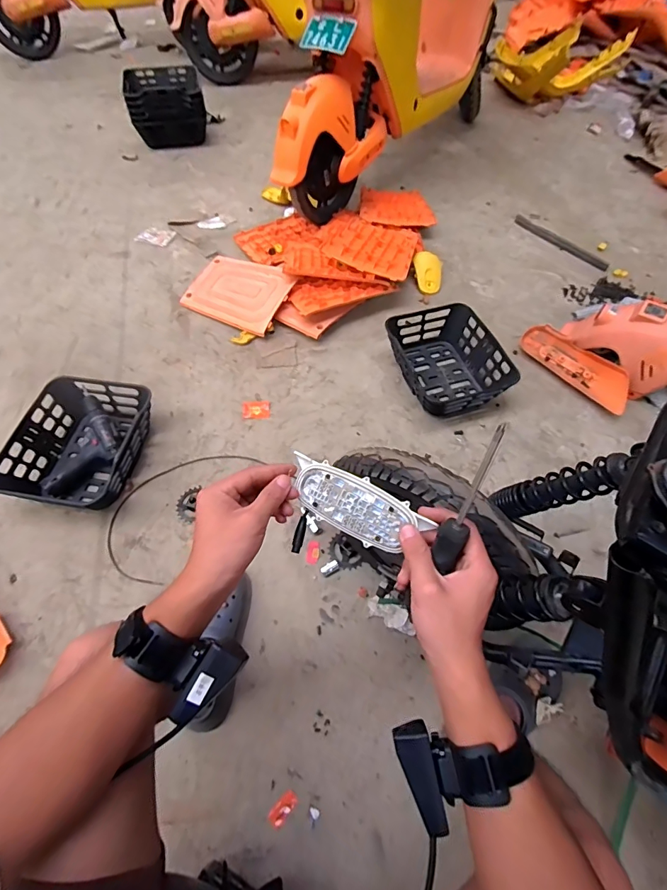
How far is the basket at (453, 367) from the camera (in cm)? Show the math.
Endpoints: (412, 312), (479, 409)
Actual span: about 33.2 cm
Span in the image = sqrt((479 - 412)^2 + (409 - 312)^2) = 118 px
Focal length: about 410 px
Distance = focal length * actual span / span in the image = 410 * 33.2 / 118 = 115.4 cm
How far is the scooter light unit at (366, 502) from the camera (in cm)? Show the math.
Endpoints: (293, 453), (436, 527)
Actual span: about 15.6 cm
Span in the image = sqrt((436 - 293)^2 + (527 - 453)^2) = 161 px
Distance = focal length * actual span / span in the image = 410 * 15.6 / 161 = 39.7 cm
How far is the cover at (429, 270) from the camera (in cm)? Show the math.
Endpoints: (427, 251), (427, 295)
Actual span: about 15.1 cm
Span in the image = 295 - 251 = 44 px
Distance = focal length * actual span / span in the image = 410 * 15.1 / 44 = 140.7 cm
